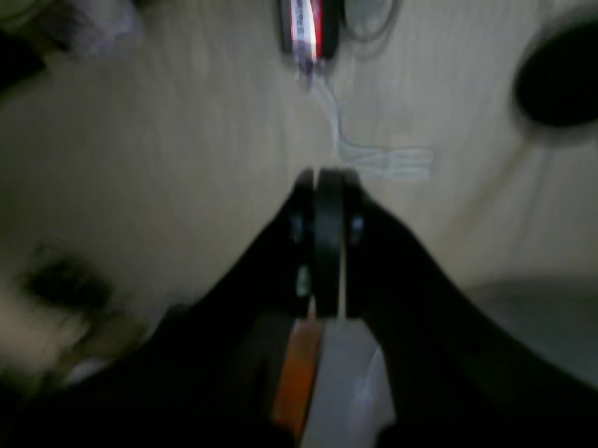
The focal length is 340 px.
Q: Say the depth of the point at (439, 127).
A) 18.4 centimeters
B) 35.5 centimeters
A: A
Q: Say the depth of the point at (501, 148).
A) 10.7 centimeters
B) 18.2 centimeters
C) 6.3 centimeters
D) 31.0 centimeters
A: B
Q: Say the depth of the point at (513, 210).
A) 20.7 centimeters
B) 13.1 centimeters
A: A
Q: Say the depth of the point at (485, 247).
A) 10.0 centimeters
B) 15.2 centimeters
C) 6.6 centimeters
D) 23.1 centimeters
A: D
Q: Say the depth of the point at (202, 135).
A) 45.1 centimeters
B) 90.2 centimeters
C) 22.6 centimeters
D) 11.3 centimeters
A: C
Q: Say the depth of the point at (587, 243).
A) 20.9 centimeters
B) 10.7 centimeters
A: A
